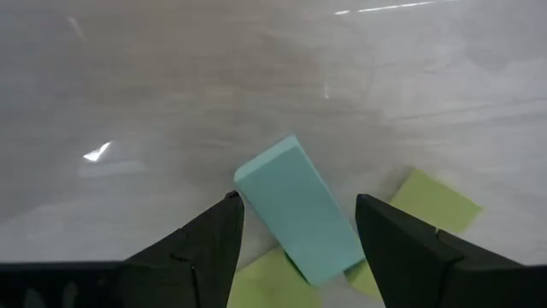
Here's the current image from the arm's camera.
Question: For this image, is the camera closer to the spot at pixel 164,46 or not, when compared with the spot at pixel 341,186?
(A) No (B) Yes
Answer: B

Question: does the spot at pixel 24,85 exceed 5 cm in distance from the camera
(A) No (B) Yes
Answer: B

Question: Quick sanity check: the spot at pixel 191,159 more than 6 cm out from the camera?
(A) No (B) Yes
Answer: B

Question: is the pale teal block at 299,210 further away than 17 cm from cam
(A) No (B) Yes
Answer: A

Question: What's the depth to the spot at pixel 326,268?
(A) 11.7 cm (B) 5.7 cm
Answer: A

